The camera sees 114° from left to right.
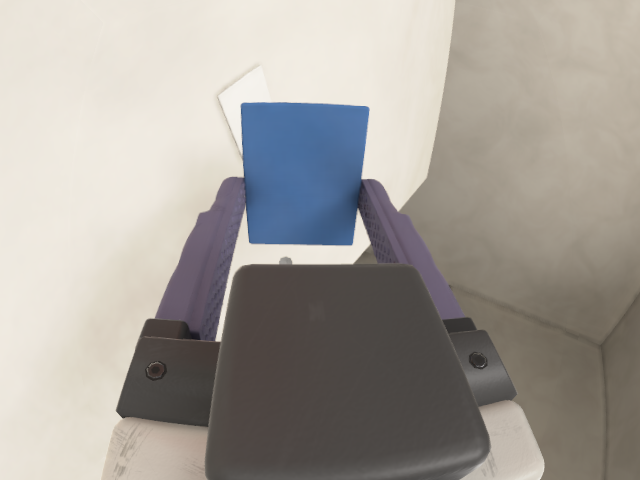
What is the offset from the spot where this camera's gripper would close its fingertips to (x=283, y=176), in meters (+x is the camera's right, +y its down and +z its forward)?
(-0.009, -0.006, -0.009)

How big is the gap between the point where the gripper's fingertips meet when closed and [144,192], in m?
0.134

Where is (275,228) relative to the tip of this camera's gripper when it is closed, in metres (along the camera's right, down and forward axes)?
(-0.015, 0.019, 0.008)

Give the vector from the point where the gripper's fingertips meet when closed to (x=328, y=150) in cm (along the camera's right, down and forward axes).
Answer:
(1.3, -1.8, -1.6)

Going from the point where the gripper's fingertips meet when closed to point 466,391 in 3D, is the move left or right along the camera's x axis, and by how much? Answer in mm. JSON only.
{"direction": "right", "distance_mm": 27}

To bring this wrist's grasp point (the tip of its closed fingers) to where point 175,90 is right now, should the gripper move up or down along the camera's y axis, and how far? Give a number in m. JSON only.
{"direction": "up", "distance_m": 0.086}

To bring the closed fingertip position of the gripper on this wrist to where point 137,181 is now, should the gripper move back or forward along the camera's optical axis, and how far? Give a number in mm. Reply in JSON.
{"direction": "forward", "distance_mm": 41}

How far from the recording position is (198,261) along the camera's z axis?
0.325ft

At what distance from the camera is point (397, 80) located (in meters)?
0.583

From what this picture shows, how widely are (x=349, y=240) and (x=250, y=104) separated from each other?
91 millimetres

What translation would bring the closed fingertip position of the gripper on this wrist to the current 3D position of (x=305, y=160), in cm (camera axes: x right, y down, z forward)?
(0.2, -1.3, -1.4)

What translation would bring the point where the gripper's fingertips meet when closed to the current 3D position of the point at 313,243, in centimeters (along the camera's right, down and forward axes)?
(0.6, 2.7, 1.5)

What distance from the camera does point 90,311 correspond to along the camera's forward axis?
200mm

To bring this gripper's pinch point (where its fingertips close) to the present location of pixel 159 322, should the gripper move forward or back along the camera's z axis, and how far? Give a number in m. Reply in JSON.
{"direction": "back", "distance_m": 0.093}

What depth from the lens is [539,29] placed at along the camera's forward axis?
5.457 feet

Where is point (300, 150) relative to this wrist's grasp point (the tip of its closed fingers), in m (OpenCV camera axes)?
(0.000, -0.018, -0.017)

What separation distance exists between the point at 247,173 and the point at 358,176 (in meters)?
0.056

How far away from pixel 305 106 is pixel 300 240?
7.5 centimetres

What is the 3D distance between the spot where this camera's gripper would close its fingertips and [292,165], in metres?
0.017

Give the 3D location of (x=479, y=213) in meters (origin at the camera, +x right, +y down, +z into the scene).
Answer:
(1.461, -0.243, 2.684)
